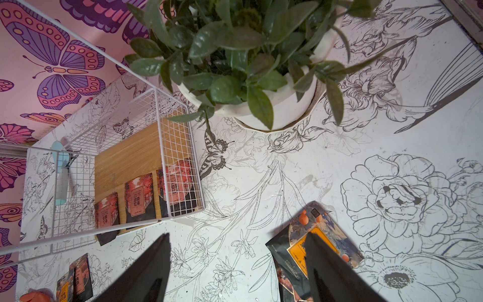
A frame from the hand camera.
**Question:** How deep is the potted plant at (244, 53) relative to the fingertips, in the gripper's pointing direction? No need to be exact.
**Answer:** That'd be 2 in.

